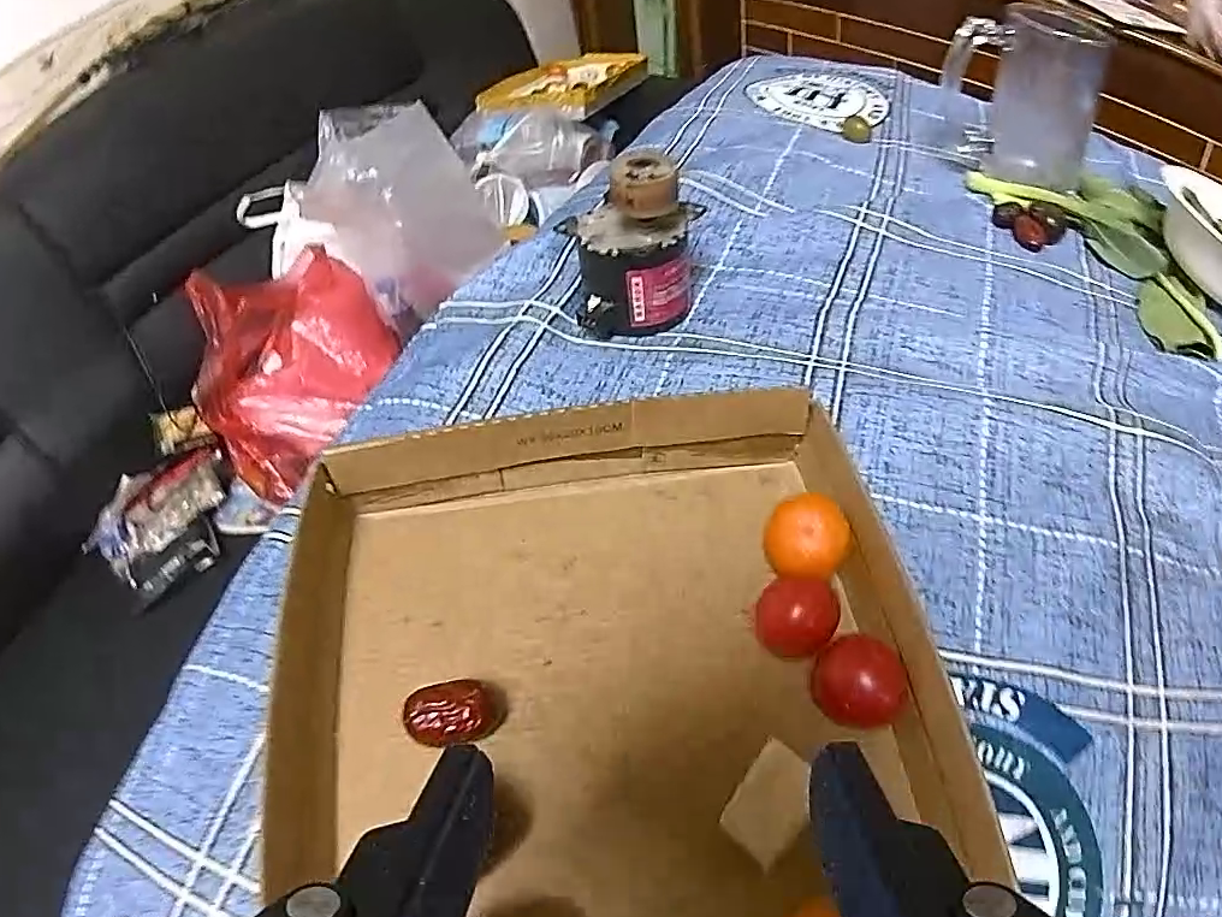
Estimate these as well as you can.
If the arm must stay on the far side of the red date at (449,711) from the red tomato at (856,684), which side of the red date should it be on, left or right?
Left

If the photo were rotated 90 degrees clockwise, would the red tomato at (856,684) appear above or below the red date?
Below

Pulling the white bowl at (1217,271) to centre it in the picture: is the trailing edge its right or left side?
Right

